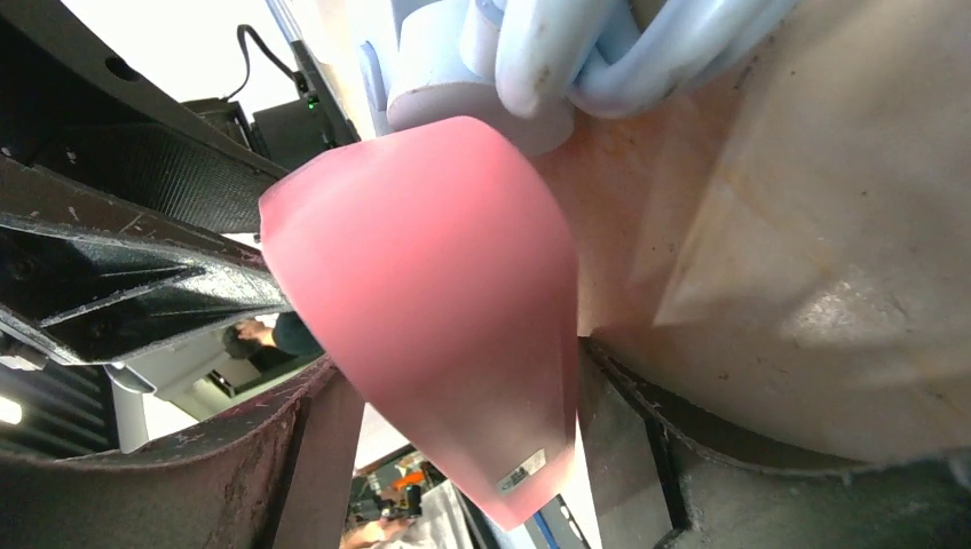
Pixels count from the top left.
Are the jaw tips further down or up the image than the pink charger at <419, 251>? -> down
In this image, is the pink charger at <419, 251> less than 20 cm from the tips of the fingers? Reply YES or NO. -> YES
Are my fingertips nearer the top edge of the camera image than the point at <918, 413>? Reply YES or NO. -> YES
